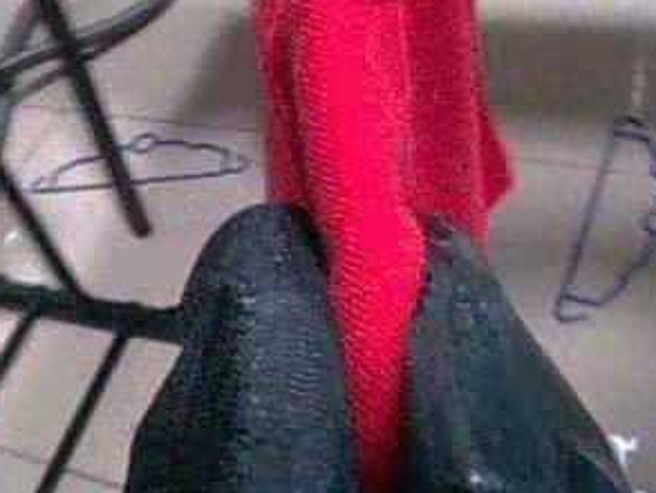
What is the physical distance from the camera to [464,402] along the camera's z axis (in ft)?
0.20

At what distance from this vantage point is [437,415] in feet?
0.20

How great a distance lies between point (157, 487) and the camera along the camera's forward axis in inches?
2.56

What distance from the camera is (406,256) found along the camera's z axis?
0.235 ft

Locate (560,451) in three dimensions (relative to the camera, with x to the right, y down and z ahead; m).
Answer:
(0.015, 0.013, 0.063)

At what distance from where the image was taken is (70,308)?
1.06 metres

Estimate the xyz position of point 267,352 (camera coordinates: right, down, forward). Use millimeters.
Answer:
(-4, 7, 65)

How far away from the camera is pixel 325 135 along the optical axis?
0.245ft

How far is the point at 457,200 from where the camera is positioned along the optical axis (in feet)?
0.37

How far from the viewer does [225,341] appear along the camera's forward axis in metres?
0.07

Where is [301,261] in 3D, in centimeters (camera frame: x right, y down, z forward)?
(-0.2, 0.1, 7.5)

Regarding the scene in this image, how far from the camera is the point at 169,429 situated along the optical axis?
2.66 inches
